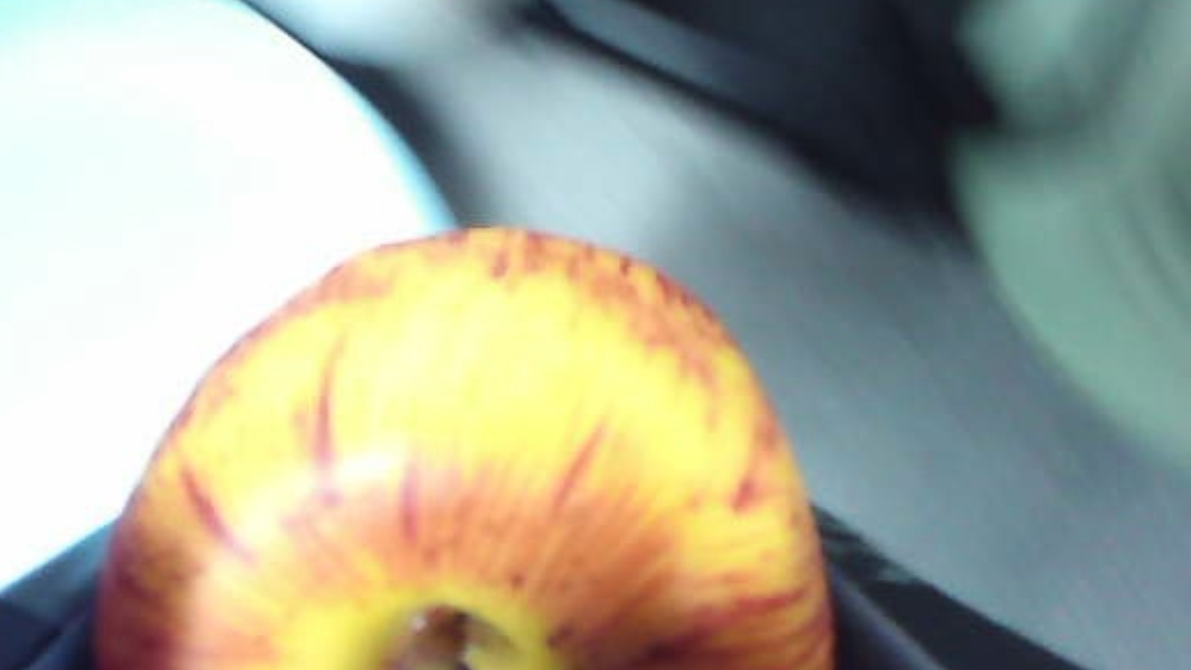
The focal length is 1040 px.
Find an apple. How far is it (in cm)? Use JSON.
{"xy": [478, 516], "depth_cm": 7.3}
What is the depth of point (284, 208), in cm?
24.8
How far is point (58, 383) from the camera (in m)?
0.254
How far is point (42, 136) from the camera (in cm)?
25.9
